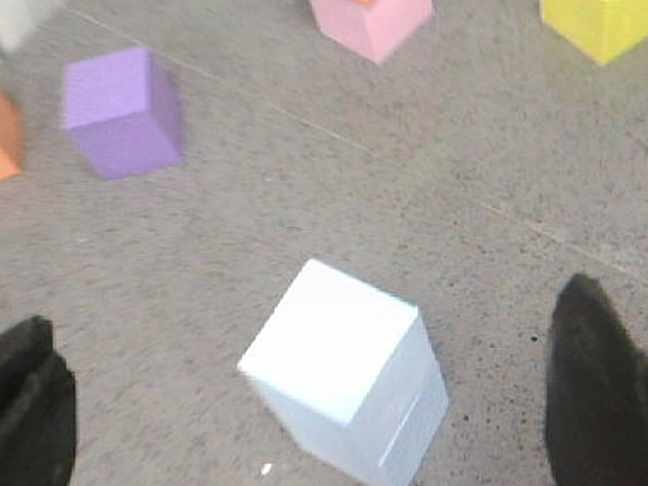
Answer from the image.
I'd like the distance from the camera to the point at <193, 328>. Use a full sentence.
The camera sees the point at <193, 328> at a depth of 516 mm.
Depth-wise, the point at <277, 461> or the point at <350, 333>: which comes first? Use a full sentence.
Measured from the camera, the closer of the point at <277, 461> and the point at <350, 333> is the point at <350, 333>.
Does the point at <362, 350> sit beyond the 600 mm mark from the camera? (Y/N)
N
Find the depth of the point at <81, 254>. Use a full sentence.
Measured from the camera, the point at <81, 254> is 566 mm away.
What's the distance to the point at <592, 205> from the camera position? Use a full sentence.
Along the camera's viewing axis, the point at <592, 205> is 499 mm out.
